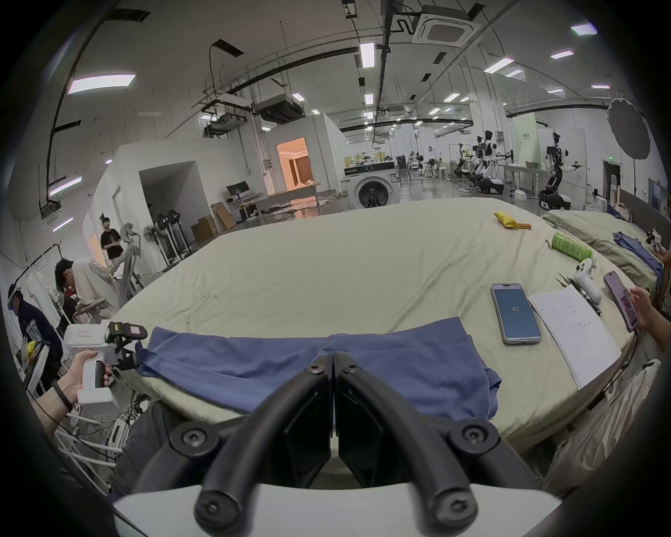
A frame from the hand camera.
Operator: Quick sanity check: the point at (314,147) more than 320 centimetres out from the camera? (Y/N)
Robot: Y
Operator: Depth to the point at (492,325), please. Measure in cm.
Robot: About 25.8 centimetres
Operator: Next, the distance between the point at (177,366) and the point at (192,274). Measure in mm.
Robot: About 588 millimetres
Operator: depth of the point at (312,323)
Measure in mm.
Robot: About 371 millimetres
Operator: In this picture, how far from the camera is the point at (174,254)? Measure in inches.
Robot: About 155.8 inches
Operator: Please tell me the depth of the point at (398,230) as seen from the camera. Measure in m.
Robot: About 0.699 metres
